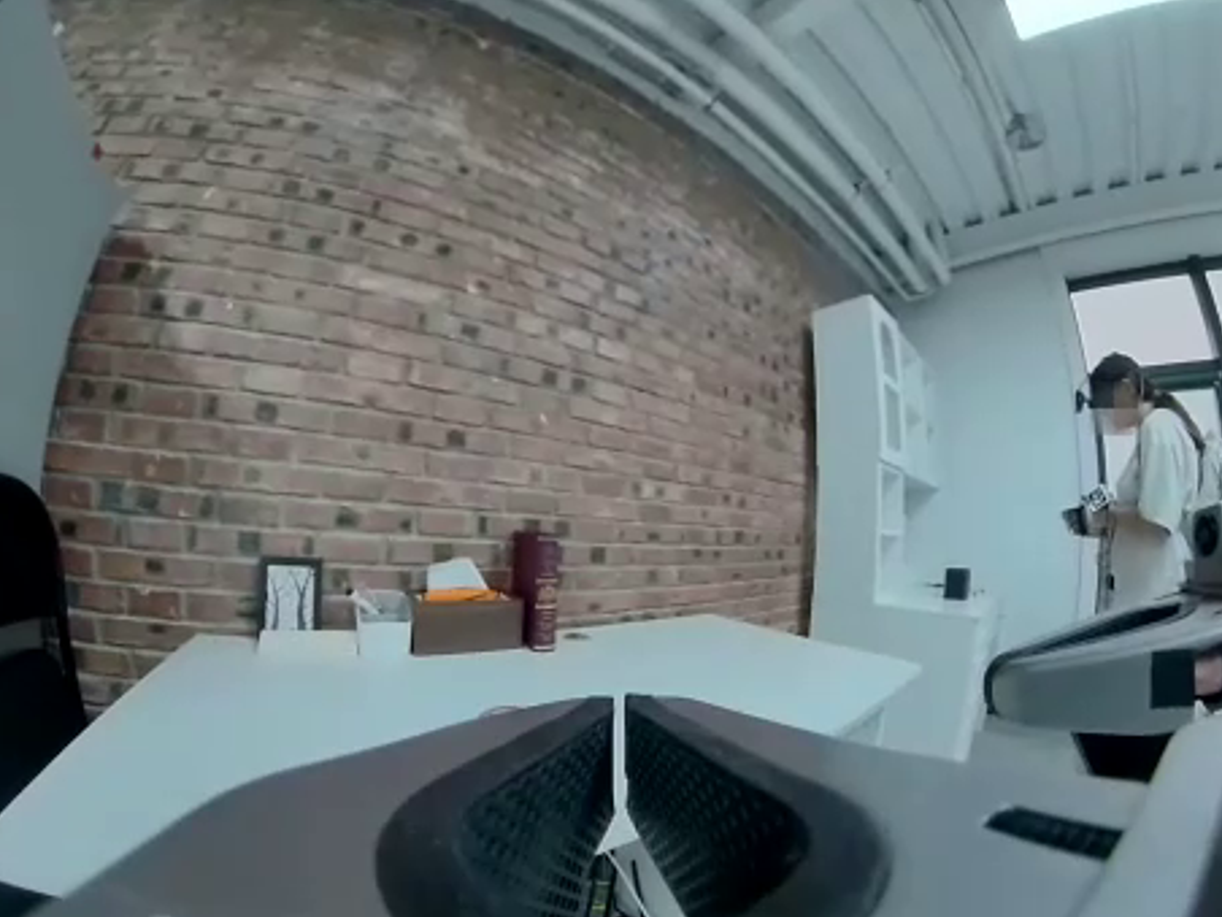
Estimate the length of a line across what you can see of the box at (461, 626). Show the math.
Physical size ≈ 19.9 cm
Endpoints: (414, 626), (523, 626)
Apparent size = 523 − 414 = 109 px
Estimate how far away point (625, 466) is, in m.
1.08
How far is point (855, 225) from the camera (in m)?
1.81
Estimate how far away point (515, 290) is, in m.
0.90
